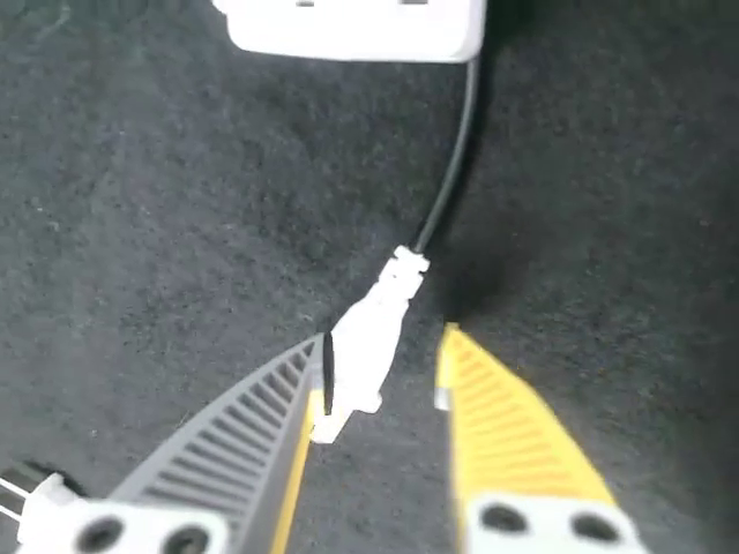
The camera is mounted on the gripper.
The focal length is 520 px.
[INFO] depth difference (the surface at (151,237) farther than the surface at (452,226)): 2 cm
[INFO] depth difference (the surface at (50,27) farther than the white block seen at (353,30)): 4 cm
[INFO] depth difference (the surface at (54,332) farther than the white plug seen at (360,347)): 4 cm
